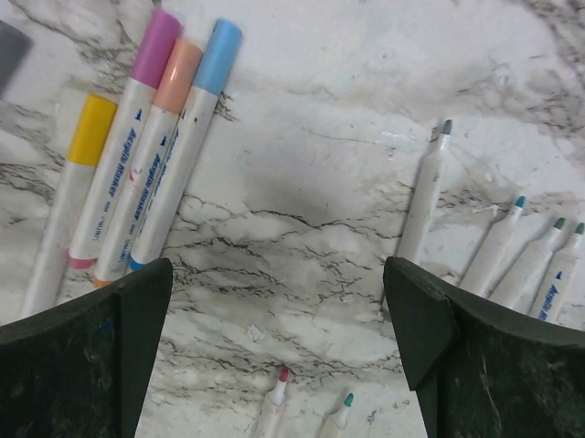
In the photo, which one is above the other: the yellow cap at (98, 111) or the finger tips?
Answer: the yellow cap at (98, 111)
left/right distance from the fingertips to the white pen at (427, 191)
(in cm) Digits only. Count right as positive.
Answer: +8
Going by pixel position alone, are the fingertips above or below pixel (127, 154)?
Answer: below
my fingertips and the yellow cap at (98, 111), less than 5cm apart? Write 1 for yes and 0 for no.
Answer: 0
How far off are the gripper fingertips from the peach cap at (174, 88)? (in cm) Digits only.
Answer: 9
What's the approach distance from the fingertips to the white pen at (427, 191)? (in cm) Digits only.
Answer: 5
